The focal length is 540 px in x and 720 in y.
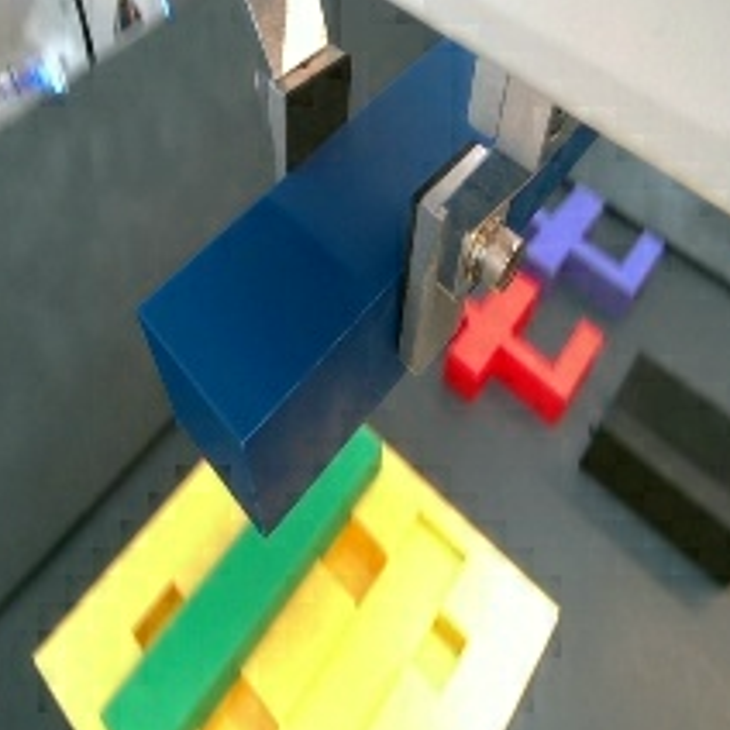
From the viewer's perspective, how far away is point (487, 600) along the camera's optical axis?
34.0 cm

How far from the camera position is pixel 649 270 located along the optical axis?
521 millimetres

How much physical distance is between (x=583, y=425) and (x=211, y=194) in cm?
35.1

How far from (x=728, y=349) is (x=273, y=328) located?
52.1 centimetres

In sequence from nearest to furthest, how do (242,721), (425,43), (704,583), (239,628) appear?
(239,628) < (242,721) < (704,583) < (425,43)

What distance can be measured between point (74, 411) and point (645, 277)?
0.51 metres

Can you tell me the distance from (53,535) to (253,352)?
0.35 metres

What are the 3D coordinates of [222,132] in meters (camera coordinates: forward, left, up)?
(0.467, 0.125, 0.152)

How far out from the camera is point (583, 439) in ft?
1.51

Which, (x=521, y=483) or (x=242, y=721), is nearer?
(x=242, y=721)

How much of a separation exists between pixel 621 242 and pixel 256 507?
1.743 ft

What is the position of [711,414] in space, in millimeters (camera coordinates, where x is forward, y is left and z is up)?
(438, -272, -30)

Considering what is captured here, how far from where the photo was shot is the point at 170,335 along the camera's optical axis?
0.416ft

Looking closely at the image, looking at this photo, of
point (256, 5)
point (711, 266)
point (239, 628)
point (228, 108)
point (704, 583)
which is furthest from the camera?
point (711, 266)

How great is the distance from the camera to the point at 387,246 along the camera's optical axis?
5.66 inches

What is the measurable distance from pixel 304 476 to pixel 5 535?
329 millimetres

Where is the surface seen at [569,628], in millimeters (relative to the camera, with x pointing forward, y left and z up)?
(388, -146, -141)

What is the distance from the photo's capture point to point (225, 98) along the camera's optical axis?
1.538ft

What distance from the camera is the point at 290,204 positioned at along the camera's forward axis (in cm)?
14.7

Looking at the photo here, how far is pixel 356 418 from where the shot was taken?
163 millimetres

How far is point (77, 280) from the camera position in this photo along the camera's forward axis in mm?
396

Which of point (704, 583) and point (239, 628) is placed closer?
point (239, 628)

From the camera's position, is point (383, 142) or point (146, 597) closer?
point (383, 142)
